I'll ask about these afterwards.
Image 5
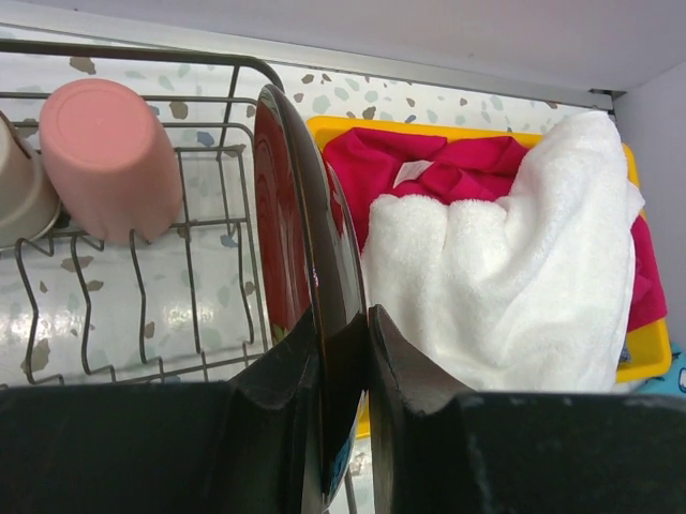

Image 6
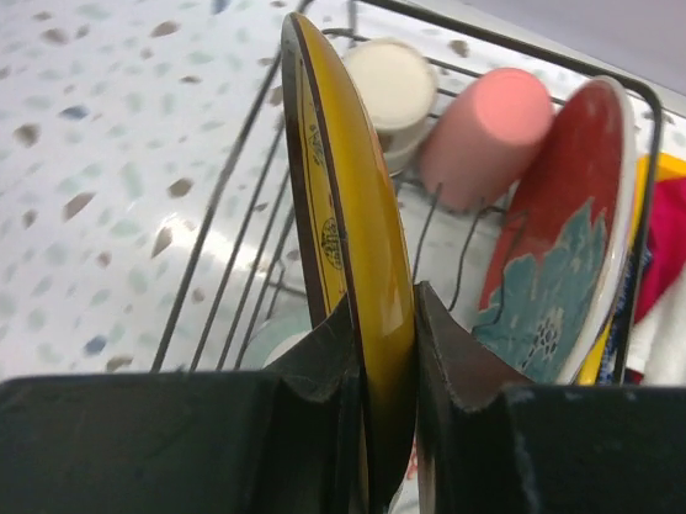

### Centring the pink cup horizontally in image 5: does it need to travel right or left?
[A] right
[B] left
[A] right

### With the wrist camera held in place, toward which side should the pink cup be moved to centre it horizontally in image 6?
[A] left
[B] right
[A] left

